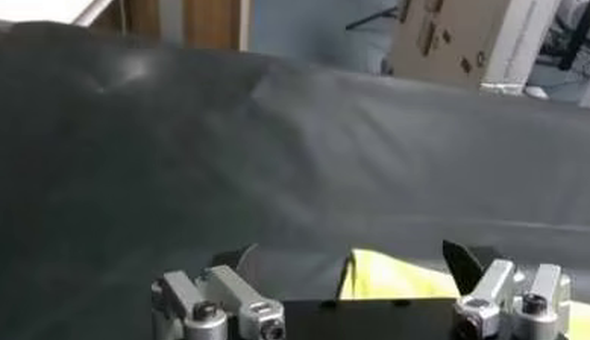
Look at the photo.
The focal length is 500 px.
Query: ok so point [561, 226] and the T-shirt at [389, 277], which one is further away from the camera in this shot
Result: point [561, 226]
Query: Using depth, how far is point [364, 195] from the T-shirt at [389, 277], in centimeters?
Result: 6.4
Query: Looking from the camera, how much further away is point [555, 91] than point [364, 195], in centimeters?
Result: 181.9
Query: What's the z-distance of point [505, 239] from the camera, in centimeters?
Result: 29.5
Query: Can you tell how far point [414, 281] is from the camera, in centimeters?
Result: 25.9
Query: dist point [561, 226] to point [114, 84], in centimeters?
Result: 31.9
